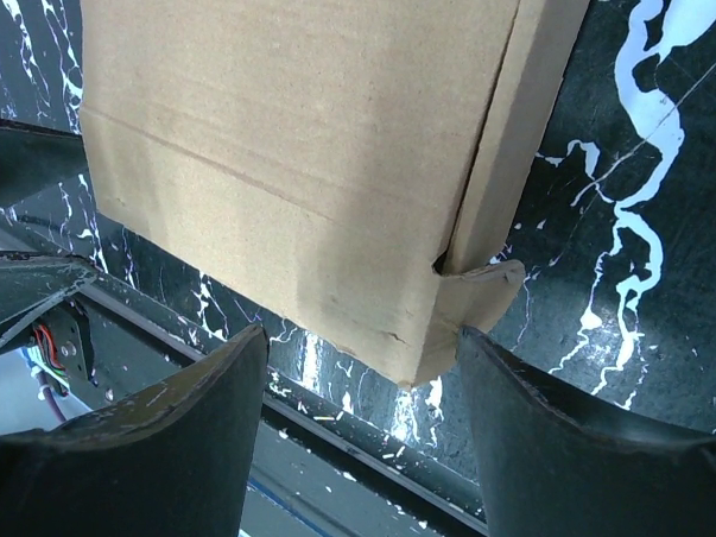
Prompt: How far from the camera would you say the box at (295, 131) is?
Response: 5.6 in

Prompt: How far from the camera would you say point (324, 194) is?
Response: 5.6 in

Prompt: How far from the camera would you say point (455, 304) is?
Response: 5.4 in

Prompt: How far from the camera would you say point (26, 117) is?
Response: 13.9 in

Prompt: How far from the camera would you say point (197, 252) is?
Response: 7.5 in

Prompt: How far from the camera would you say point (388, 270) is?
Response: 5.4 in

